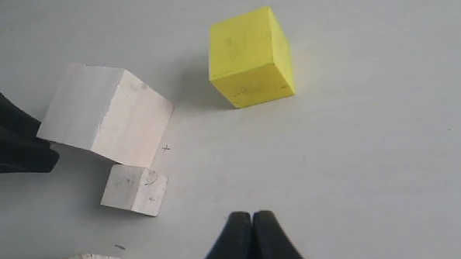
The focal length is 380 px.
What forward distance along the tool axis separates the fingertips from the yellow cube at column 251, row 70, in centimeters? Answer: Roughly 21.8cm ahead of the tips.
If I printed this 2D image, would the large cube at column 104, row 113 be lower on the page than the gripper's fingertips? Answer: No.
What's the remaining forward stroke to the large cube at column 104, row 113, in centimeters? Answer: Something like 22.4cm.
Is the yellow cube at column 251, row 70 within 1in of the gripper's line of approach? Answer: Yes.
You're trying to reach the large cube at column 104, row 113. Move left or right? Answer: The answer is left.
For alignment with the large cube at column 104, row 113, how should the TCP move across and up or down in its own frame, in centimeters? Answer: It's 12.4cm to the left and 2.7cm down.
